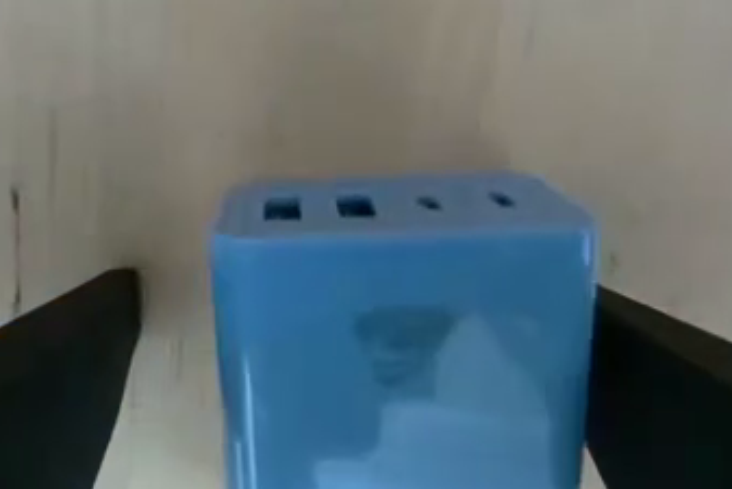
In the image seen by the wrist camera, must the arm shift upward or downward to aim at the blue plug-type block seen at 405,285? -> I'd say up.
